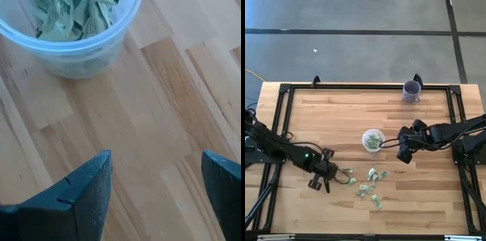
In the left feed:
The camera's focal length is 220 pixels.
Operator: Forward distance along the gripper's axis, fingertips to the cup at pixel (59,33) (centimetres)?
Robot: 6.1 cm
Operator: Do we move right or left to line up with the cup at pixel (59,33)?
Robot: left
